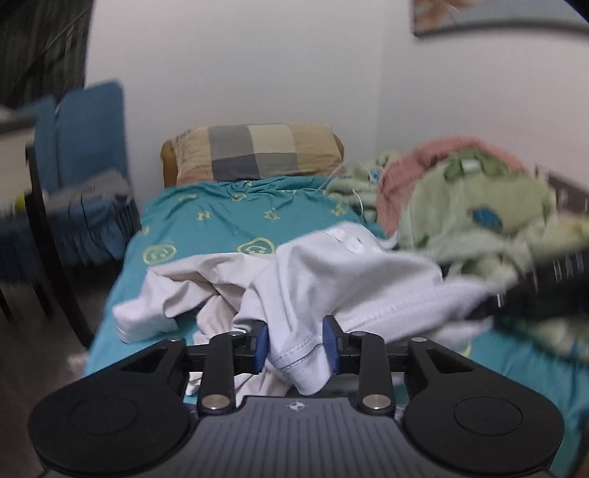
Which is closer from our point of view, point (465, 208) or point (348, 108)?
point (465, 208)

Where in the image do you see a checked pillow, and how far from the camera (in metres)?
(254,153), 1.056 metres

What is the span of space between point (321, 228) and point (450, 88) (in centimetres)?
84.2

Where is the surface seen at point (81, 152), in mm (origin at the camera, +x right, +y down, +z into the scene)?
(-1022, -493, 928)

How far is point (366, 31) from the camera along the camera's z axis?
3.824 ft

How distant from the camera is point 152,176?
45.79 inches

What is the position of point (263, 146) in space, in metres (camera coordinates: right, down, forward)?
(-0.140, -0.463, 1.083)

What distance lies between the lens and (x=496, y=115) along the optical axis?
2.227 feet

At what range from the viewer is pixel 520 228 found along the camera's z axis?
393mm

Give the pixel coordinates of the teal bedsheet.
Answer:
(221, 217)

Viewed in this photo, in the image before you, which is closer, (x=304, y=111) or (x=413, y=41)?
(x=413, y=41)

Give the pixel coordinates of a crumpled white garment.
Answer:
[331,272]

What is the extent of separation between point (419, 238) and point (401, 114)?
0.939 meters

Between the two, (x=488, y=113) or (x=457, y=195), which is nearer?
(x=457, y=195)

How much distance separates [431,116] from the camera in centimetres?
97.8

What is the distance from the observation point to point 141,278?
0.456 m

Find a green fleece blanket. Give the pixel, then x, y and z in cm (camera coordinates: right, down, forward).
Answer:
[479, 206], at (33.6, -9.3, 42.1)

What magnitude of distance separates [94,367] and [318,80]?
1.500m

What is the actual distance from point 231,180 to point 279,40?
0.838 metres

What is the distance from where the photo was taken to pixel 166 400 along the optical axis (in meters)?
0.056

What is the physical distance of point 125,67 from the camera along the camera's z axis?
2.888 feet
